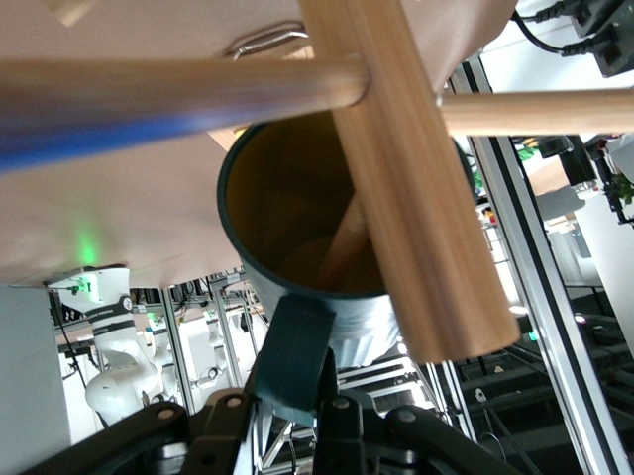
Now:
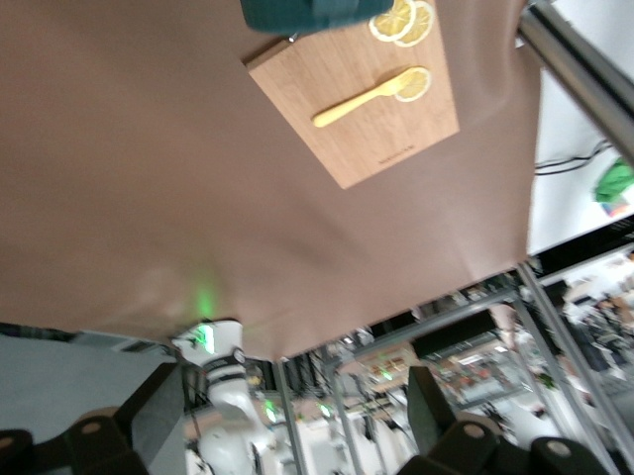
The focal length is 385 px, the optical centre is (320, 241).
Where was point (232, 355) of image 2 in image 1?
[120, 303]
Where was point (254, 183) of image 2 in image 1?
[158, 171]
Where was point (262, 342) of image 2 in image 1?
[150, 277]
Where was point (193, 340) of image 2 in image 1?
[73, 288]
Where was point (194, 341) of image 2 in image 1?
[74, 289]
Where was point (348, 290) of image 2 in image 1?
hidden
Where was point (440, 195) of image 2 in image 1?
hidden
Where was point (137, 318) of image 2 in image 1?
[2, 271]
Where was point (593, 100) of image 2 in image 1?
[492, 178]
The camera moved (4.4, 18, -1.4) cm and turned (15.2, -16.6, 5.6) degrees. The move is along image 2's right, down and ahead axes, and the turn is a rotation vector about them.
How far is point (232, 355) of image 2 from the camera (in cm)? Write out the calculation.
Match in image 1: (120, 303)
Lens distortion: small
Without the rotation = (120, 303) rotated by (-15.2, 16.6, -5.6) degrees = (248, 418)
Parallax in y = 418 − 355 = 63 px
Pixels from centre = 418 − 241 = 177 px
Depth = (focal length × move down − pixels from centre × move ahead) / parallax = (385 × 18 − 177 × (-1.4)) / 63 = (6930 − (-247.8)) / 63 = 7177.8 / 63 = 113.9 cm
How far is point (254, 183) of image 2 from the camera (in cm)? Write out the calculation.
Match in image 1: (158, 171)
Lens distortion: small
Without the rotation = (158, 171) rotated by (-15.2, 16.6, -5.6) degrees = (279, 285)
Parallax in y = 285 − 183 = 102 px
Pixels from centre = 285 − 241 = 44 px
Depth = (focal length × move down − pixels from centre × move ahead) / parallax = (385 × 18 − 44 × (-1.4)) / 102 = (6930 − (-61.6)) / 102 = 6991.6 / 102 = 68.5 cm
